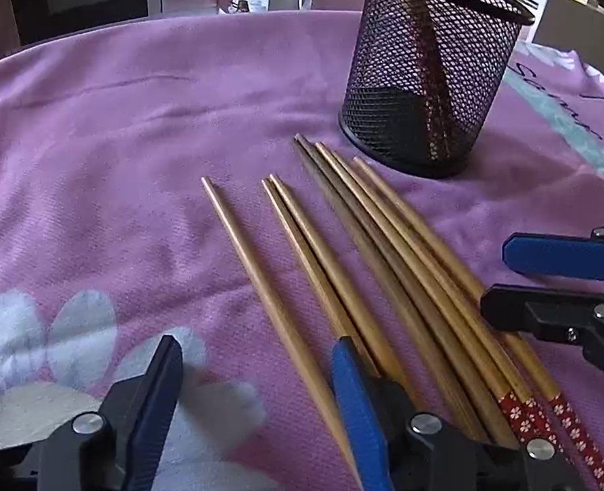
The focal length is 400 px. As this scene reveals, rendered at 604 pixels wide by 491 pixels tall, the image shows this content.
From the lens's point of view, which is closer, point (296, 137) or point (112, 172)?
point (112, 172)

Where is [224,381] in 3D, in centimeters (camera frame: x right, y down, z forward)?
(-2.4, 4.2, 11.9)

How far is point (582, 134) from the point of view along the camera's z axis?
28.2 centimetres

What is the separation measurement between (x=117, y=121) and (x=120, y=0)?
7.152ft

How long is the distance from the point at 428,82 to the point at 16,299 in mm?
194

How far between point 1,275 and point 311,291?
12.2cm

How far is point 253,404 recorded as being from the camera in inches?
4.55

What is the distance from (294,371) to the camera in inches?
4.91

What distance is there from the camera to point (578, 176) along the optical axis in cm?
23.1

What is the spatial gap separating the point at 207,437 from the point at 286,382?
0.100 feet

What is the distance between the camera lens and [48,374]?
4.21 inches

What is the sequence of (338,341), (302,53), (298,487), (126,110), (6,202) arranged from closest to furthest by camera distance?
(298,487)
(338,341)
(6,202)
(126,110)
(302,53)

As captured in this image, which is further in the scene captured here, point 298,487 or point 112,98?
point 112,98

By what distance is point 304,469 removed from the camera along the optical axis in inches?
4.13

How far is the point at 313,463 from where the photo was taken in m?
0.106

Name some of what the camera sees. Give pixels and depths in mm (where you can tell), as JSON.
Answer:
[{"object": "black mesh cup", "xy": [432, 73]}, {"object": "purple cloth", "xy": [23, 190], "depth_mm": 153}]

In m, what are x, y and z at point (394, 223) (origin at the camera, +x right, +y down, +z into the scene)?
(0.040, -0.009, 0.170)

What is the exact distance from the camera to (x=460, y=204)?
0.189 meters
